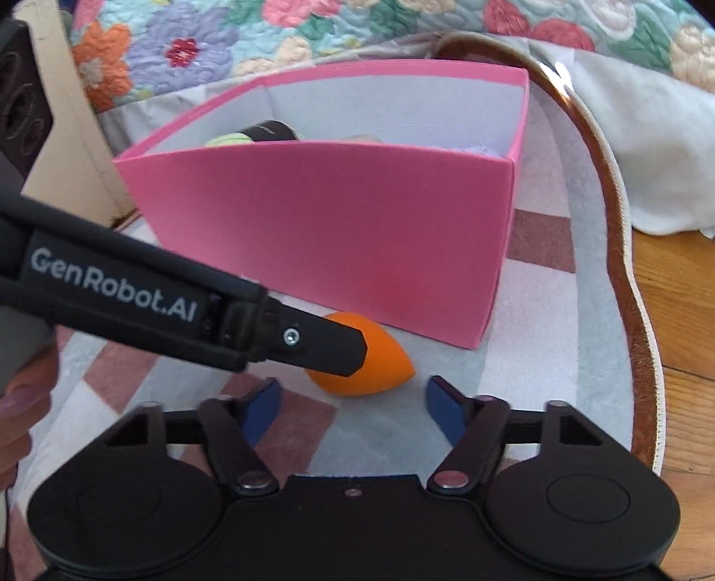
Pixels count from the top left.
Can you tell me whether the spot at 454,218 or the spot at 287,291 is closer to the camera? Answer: The spot at 454,218
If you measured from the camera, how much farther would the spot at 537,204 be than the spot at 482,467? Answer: 182 millimeters
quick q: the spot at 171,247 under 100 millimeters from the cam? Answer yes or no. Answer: No
